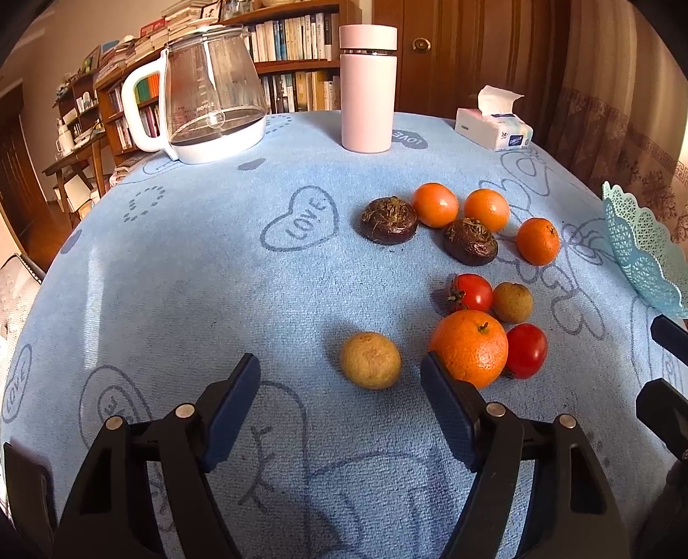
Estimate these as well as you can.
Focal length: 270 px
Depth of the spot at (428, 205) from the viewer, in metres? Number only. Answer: 0.18
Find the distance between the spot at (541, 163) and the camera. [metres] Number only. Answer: 0.33
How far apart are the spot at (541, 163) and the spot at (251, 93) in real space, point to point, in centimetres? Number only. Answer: 45
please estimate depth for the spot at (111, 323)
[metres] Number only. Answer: 0.13
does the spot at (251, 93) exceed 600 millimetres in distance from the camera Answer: nope
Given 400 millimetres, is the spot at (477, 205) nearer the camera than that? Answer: yep
